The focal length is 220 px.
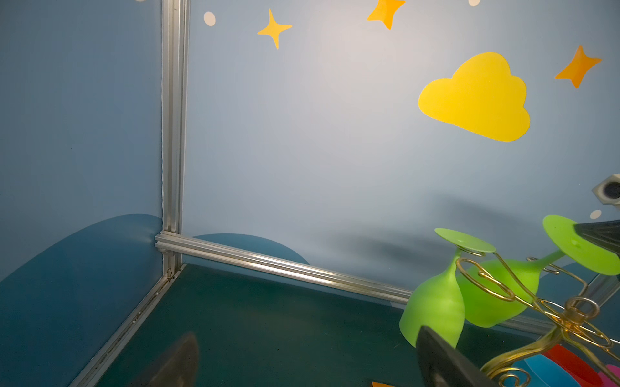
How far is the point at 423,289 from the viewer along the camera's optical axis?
1.118ft

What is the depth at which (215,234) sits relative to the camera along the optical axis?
571mm

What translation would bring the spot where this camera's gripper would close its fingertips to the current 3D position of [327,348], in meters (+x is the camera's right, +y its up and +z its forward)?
(0.051, -0.223, 0.388)

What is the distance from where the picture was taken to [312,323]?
1.717 ft

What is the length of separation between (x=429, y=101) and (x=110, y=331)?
751mm

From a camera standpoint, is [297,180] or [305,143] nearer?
[305,143]

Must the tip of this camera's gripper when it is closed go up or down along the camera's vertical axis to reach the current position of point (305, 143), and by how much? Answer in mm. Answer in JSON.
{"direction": "up", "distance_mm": 198}

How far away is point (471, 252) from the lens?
284mm

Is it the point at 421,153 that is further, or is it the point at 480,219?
the point at 480,219

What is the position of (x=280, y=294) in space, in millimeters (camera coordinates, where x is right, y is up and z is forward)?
(-65, -193, 571)

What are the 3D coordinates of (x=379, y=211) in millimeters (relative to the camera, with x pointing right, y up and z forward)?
(186, 9, 542)

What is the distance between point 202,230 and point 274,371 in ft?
1.159

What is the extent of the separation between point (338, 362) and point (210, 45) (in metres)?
0.645

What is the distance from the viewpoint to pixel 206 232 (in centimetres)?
56.8

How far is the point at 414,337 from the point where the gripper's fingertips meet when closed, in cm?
32.5

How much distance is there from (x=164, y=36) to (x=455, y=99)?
0.564 metres

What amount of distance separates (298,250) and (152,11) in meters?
0.521

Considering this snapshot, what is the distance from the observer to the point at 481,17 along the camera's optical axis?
39.0 centimetres

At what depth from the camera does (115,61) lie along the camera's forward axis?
321mm

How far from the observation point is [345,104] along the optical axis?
448 mm

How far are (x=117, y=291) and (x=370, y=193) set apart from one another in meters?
0.558

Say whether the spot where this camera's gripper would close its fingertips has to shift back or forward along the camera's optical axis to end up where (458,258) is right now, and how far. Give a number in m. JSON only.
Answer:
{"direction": "forward", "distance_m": 0.212}

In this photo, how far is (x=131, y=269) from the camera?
0.444 meters

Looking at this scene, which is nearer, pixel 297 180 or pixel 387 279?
pixel 297 180

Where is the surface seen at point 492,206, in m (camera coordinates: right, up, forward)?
(0.464, 0.020, 0.539)
